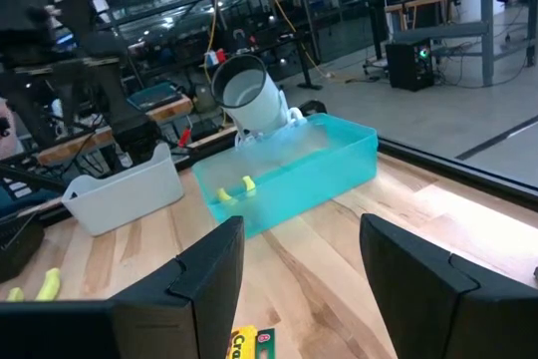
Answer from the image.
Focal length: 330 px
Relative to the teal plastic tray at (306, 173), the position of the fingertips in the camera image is lower.
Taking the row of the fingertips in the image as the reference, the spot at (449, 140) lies above it.
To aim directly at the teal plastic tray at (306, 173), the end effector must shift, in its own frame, down.
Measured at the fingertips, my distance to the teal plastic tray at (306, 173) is 12.3in.
